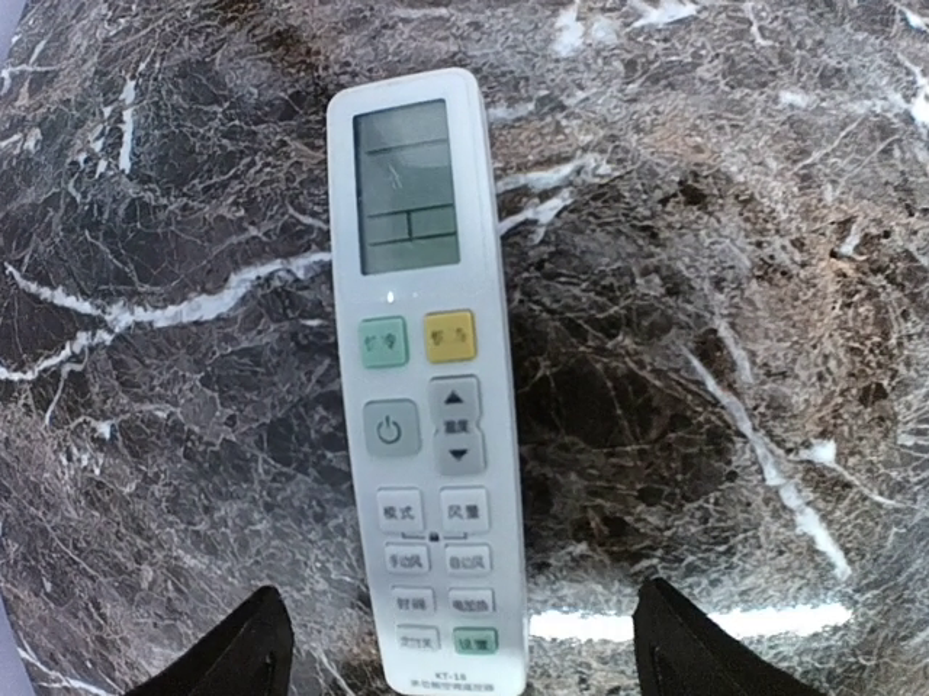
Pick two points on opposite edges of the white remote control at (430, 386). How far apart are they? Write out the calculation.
Actual span ≈ 3.5 cm
Edges: (344, 394), (511, 380)
Span in the image = √((511 - 344)² + (394 - 380)²) = 168 px
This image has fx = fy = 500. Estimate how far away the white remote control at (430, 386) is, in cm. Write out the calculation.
Distance = focal length · actual span / span in the image = 500 · 3.5 / 168 = 10.4 cm
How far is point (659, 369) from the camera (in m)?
0.11
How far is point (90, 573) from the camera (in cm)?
15.0
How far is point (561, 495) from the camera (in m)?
0.12
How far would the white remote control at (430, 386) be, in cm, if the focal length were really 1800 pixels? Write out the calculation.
Distance = focal length · actual span / span in the image = 1800 · 3.5 / 168 = 37.5 cm
